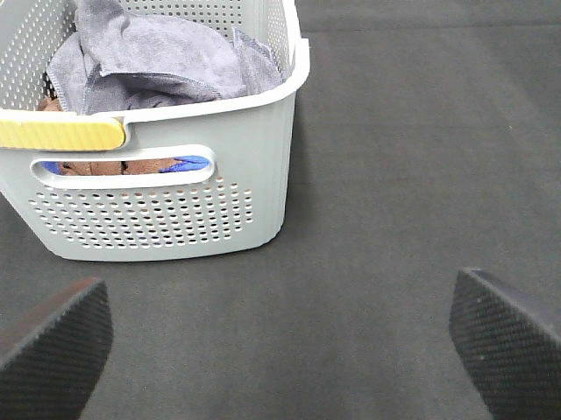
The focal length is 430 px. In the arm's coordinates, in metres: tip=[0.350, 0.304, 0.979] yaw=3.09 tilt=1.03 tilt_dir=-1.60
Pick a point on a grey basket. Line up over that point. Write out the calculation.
Grey basket: at (176, 223)
Spot straight below the gripper: below the image
Gap right in the image ≈ -0.087 m
Gap up in the image ≈ 0.152 m
Image right, in the arm's axes = (cos(yaw), sin(yaw)) = (cos(3.09), sin(3.09)) = (-0.999, 0.052)
Image up, in the arm's axes = (-sin(yaw), cos(yaw)) = (-0.052, -0.999)
Move = gap right × image right + gap up × image up = -0.087 × (-0.999, 0.052) + 0.152 × (-0.052, -0.999) = (0.079, -0.156) m
Target = tip + move = (0.350, 0.304) + (0.079, -0.156) = (0.429, 0.148) m
Distance to move = √(0.079² + (-0.156)²) = 0.175 m
Already lined up (within 0.02 m)? 0.175 ≥ 0.02, so no
